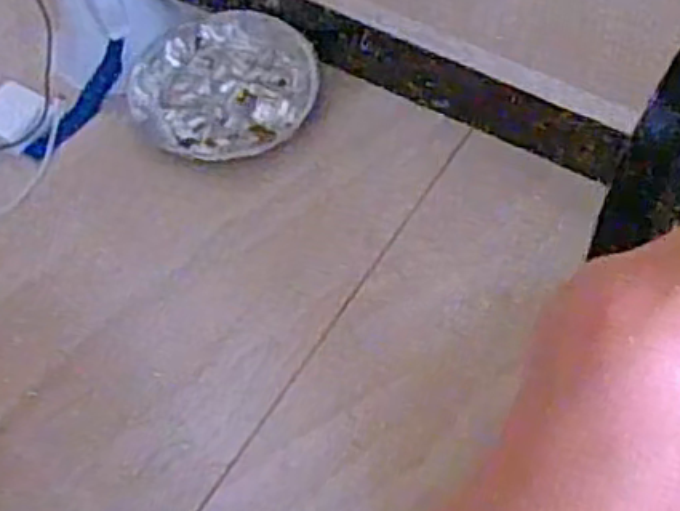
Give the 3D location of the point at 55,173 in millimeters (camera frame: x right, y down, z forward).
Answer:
(-256, -74, 910)

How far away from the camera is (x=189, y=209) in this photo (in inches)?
35.07

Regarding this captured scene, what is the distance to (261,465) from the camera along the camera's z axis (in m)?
0.763

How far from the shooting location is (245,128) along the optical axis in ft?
3.010

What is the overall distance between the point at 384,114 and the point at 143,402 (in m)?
0.332

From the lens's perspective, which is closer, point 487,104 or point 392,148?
point 487,104

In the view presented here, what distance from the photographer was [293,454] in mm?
764

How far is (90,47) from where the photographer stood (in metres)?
0.910

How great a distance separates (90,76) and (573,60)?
0.457m

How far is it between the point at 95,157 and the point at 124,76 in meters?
0.084

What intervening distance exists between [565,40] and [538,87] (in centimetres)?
5.3

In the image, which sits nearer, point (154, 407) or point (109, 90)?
point (154, 407)

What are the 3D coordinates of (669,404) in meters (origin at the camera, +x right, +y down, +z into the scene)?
(0.065, 0.029, 0.185)

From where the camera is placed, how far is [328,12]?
0.895 meters

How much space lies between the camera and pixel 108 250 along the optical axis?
2.879 ft

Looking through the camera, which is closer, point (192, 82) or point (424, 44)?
point (424, 44)

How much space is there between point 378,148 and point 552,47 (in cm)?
21.5

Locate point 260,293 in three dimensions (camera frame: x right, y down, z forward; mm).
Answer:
(-68, 33, 849)

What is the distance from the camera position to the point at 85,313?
33.34 inches

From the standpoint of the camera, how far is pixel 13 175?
0.900m

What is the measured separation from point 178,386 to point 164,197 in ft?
0.595
